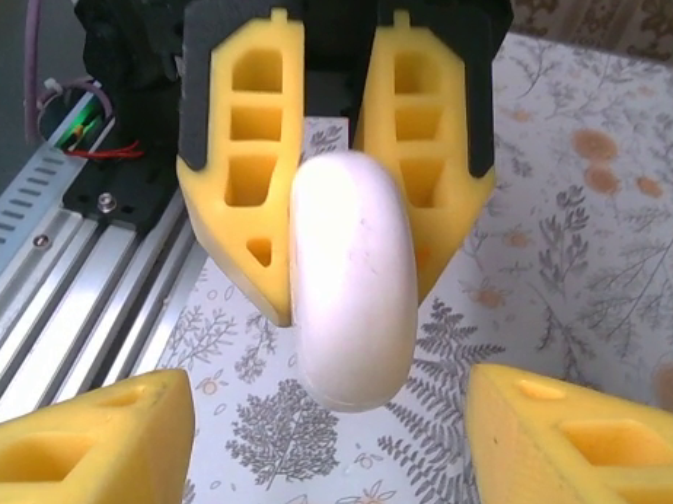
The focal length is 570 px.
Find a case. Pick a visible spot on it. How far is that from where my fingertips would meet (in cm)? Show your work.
Where the fingertips would meet: at (330, 394), depth ≈ 9.3 cm
Case: at (351, 281), depth ≈ 9.0 cm
Forward = object depth - fingertip depth = 9.0 - 9.3 = -0.3 cm
Right of the fingertips ≈ 0.3 cm
Down from the fingertips ≈ -1.9 cm
Straight-line distance = √(forward² + right² + down²) = √((-0.3)² + 0.3² + (-1.9)²) = 1.9 cm
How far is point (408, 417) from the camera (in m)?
0.333
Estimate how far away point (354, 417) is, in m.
0.332
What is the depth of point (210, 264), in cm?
39.2
